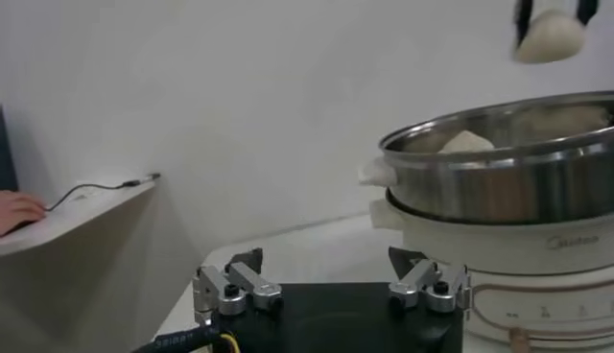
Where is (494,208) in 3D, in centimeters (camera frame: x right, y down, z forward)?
(16.6, 2.6, 28.2)

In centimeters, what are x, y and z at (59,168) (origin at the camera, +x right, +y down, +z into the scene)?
(-61.7, -2.7, 76.6)

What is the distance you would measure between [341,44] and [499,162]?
1.664ft

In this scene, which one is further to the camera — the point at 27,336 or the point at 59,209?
the point at 27,336

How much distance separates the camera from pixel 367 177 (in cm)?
38.7

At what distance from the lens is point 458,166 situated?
29.1 cm

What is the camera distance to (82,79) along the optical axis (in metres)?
0.709

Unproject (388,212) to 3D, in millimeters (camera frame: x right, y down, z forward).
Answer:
(101, 42, 407)

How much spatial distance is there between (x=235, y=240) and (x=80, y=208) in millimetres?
343

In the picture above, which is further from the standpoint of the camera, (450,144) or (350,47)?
(350,47)

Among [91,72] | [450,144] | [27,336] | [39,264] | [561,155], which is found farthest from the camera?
[27,336]

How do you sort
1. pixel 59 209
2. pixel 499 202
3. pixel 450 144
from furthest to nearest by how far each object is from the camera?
pixel 59 209, pixel 450 144, pixel 499 202

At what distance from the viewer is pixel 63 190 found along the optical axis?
780 millimetres

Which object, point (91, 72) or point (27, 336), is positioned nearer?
point (91, 72)

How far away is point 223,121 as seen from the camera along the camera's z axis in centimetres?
73.1

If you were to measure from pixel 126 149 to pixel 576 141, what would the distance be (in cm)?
82.6

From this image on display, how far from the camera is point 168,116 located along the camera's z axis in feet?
2.395

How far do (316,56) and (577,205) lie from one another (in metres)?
0.562

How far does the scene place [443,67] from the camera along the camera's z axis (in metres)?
0.693

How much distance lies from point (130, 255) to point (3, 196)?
0.349 metres

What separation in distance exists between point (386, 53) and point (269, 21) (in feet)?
0.860

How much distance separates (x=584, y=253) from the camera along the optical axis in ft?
0.887

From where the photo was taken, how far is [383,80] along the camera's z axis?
702 mm
